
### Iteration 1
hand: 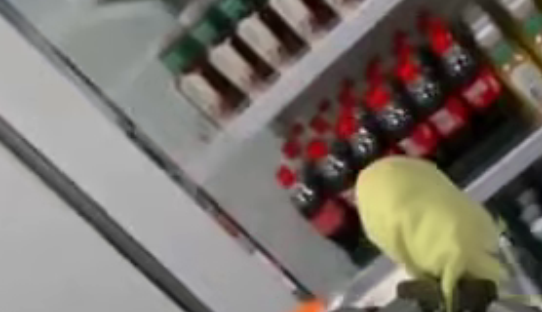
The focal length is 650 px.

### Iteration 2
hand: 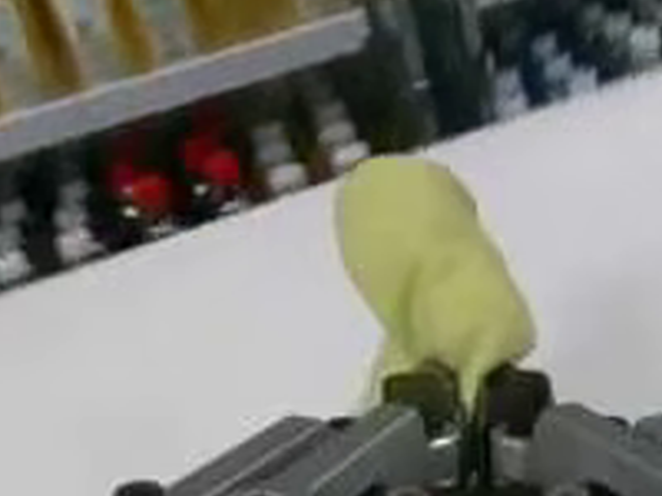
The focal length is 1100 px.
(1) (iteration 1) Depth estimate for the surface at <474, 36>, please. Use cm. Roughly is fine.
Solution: Around 104 cm.
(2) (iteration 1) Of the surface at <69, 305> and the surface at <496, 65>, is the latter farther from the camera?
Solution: No.

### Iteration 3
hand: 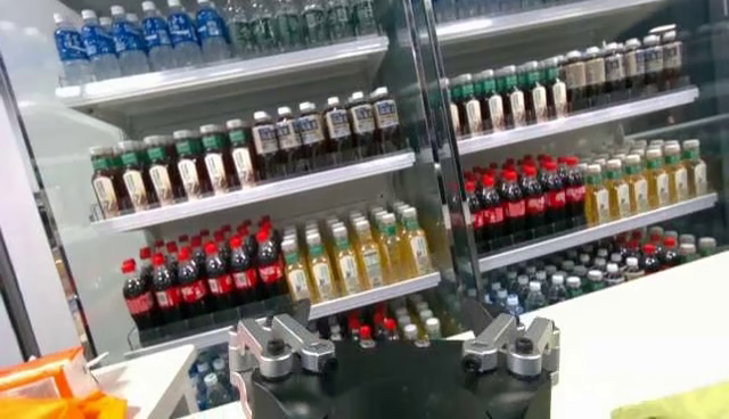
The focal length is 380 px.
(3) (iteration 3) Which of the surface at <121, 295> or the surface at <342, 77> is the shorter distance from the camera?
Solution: The surface at <121, 295> is nearer.
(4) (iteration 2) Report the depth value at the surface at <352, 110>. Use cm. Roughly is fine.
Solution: Roughly 126 cm.
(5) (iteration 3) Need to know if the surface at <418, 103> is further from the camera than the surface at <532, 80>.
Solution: No.
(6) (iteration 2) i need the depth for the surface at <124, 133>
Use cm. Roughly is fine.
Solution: 119 cm from the camera.
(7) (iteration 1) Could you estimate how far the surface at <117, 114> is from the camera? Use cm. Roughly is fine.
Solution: Maybe 103 cm.
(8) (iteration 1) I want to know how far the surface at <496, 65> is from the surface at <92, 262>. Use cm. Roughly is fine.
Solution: They're about 135 cm apart.
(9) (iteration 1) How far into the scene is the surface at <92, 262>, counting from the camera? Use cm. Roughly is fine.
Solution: Roughly 197 cm.
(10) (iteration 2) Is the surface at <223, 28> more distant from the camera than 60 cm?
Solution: Yes.
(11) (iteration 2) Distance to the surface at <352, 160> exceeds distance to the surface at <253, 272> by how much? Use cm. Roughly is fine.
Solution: Roughly 60 cm farther from the camera.
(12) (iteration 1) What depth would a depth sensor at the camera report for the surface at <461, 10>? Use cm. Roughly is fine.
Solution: 124 cm.
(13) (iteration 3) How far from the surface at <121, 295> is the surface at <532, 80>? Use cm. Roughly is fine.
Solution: Looks like 137 cm.
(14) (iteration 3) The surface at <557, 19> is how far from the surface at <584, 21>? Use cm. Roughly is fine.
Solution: Roughly 19 cm.
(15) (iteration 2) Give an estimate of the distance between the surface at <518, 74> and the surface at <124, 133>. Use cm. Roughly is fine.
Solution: Estimated: 44 cm.
